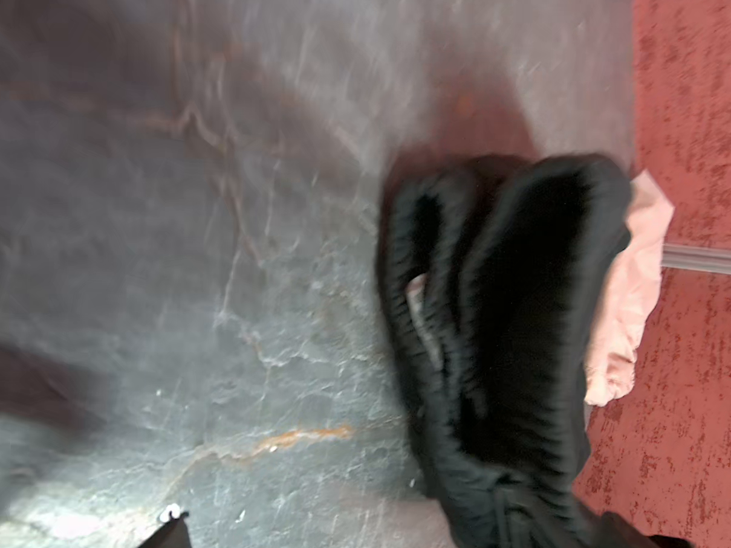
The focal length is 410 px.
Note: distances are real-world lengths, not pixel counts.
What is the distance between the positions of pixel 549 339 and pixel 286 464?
0.371ft

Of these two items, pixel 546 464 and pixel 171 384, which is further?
pixel 546 464

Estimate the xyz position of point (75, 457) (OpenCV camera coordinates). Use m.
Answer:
(-0.073, 0.044, 0.106)

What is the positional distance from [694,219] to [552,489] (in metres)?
0.822

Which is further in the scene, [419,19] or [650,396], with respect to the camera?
[650,396]

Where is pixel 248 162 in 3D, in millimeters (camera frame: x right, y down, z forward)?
(-35, -32, 131)

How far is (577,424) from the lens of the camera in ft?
0.519

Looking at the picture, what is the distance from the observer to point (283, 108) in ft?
0.456

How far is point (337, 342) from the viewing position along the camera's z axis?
0.174 m

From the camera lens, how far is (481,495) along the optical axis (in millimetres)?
175

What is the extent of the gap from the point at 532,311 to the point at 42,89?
160 millimetres

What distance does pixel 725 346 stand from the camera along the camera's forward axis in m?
0.727

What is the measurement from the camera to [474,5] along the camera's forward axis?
0.714 feet

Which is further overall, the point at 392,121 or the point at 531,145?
the point at 531,145

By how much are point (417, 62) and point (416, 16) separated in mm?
16

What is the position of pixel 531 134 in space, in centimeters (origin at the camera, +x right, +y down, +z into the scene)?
(12.3, -9.5, 30.1)

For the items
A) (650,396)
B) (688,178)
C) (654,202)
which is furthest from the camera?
(650,396)

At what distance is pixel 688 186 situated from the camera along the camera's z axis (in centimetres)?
68.4

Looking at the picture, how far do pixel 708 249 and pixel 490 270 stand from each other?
896 millimetres

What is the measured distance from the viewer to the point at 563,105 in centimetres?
34.7

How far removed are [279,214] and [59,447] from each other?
3.32 inches

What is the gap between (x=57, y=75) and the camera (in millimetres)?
95

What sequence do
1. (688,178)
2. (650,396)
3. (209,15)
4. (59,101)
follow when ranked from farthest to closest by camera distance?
1. (650,396)
2. (688,178)
3. (209,15)
4. (59,101)
